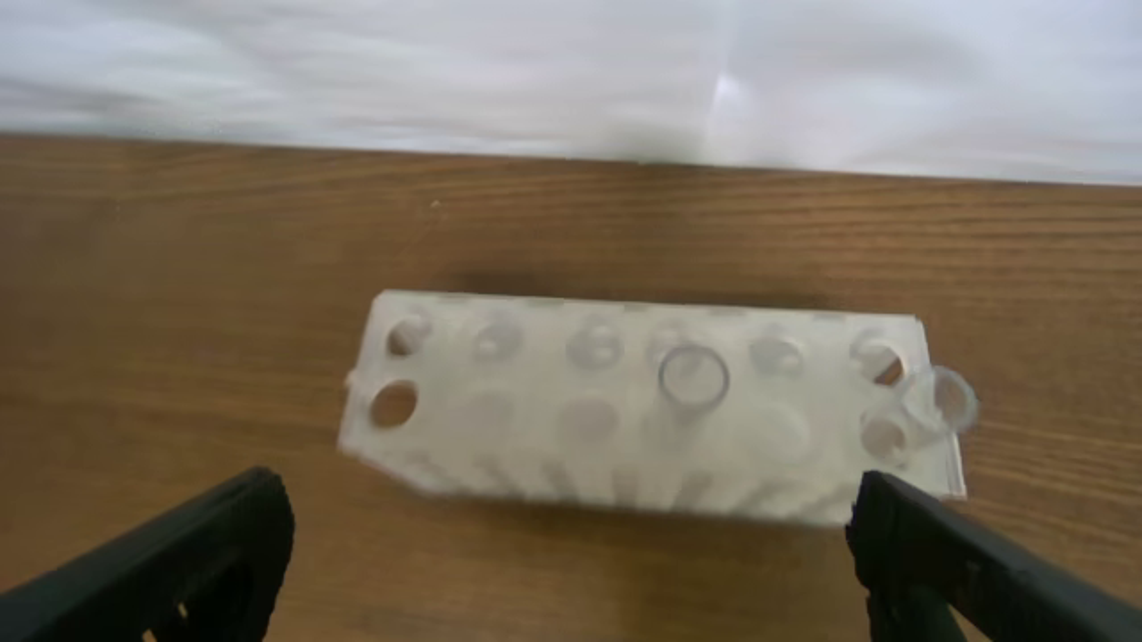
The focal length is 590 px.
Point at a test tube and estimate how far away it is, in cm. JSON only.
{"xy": [930, 411], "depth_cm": 17.0}
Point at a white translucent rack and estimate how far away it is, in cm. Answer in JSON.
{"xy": [645, 407], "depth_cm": 18.6}
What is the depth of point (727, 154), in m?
0.321
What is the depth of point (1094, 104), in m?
0.263
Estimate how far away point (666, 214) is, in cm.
31.7
